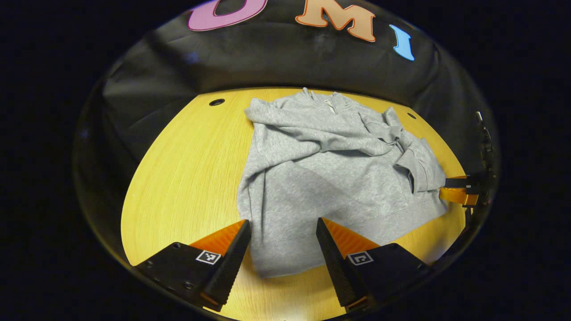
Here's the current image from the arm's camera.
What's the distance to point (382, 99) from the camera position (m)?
0.480 m
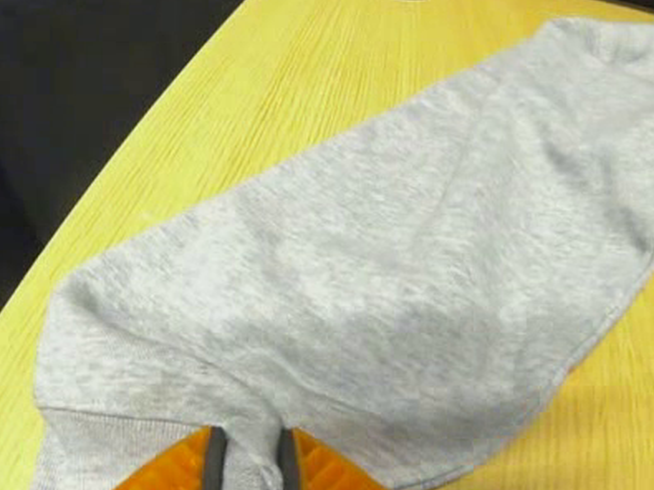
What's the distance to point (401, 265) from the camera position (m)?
0.191 m
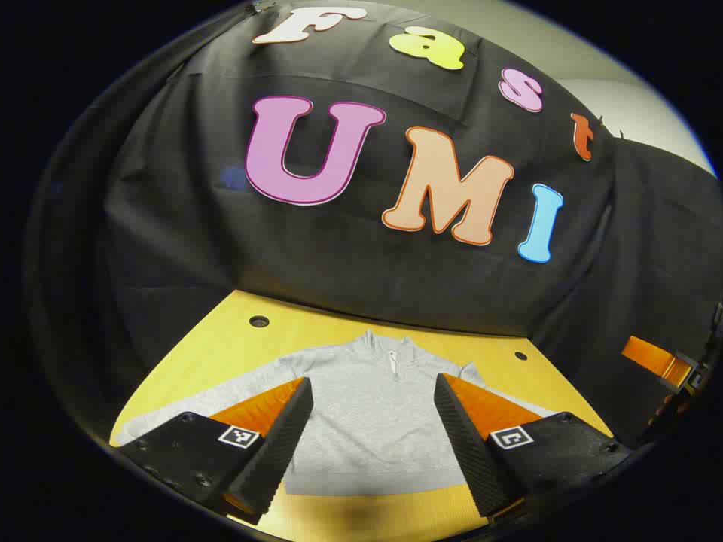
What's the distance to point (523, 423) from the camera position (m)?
0.065 m
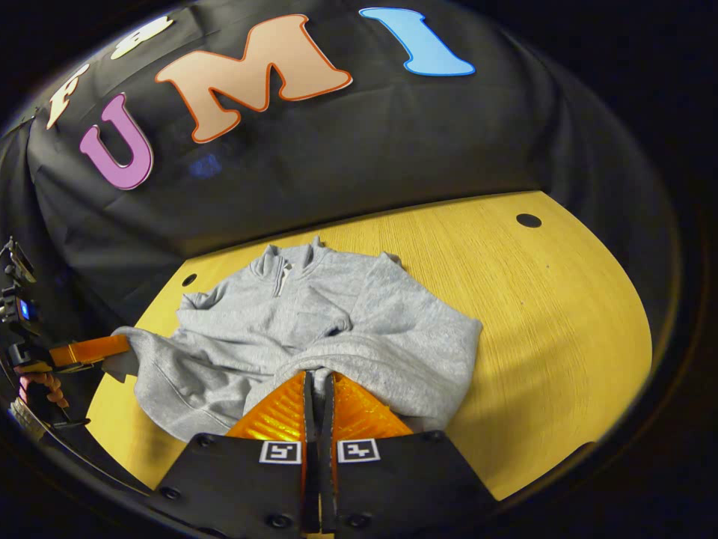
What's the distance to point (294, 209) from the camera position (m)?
0.530 m
